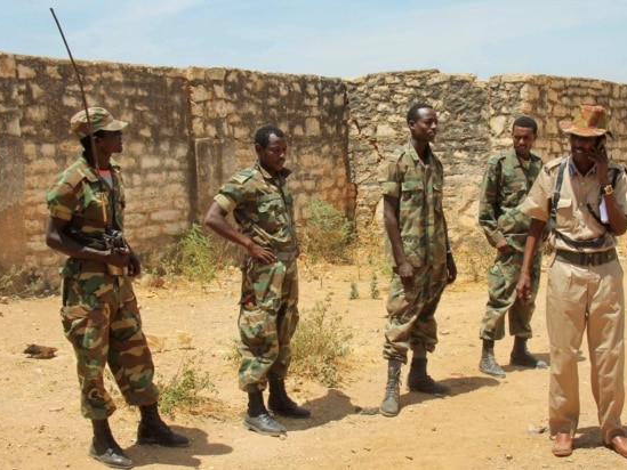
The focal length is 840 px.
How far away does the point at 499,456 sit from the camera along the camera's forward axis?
175 inches

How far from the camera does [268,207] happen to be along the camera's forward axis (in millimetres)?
4795

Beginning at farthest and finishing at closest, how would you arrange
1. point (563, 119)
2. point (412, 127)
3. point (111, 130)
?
point (563, 119) → point (412, 127) → point (111, 130)

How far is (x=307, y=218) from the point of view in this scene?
11.3m

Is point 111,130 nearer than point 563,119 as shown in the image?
Yes

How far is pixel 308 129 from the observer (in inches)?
446

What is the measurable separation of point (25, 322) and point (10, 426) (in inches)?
107

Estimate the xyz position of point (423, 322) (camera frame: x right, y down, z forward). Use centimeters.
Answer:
(72, 58, 553)

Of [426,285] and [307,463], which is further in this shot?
[426,285]

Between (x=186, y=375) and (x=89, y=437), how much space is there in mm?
782

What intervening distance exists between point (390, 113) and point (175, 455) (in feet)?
25.5

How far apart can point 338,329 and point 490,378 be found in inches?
66.8

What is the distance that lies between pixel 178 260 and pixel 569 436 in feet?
19.5

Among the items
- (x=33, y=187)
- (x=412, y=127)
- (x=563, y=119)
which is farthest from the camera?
(x=563, y=119)

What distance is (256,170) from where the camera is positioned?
4.86 metres

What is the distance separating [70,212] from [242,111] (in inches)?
251

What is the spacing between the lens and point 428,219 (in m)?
5.25

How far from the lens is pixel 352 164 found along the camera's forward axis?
1196cm

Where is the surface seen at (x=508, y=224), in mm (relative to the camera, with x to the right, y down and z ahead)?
(1396, -78, 5987)

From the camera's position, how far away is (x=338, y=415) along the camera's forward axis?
5.23 meters

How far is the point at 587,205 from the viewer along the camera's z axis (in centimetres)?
430

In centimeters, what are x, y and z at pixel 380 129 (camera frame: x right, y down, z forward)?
(93, -146, 1159)

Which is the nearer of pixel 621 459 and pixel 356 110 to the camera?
pixel 621 459
